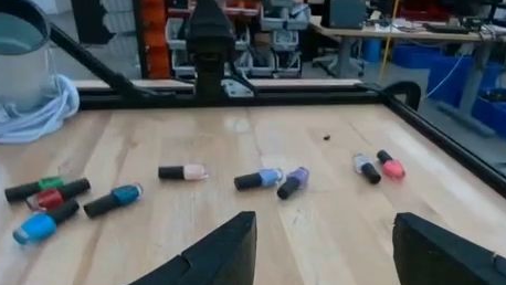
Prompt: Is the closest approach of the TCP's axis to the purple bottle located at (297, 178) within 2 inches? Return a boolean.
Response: False

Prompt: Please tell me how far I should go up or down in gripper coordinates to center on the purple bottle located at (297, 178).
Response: Down 4.7 inches

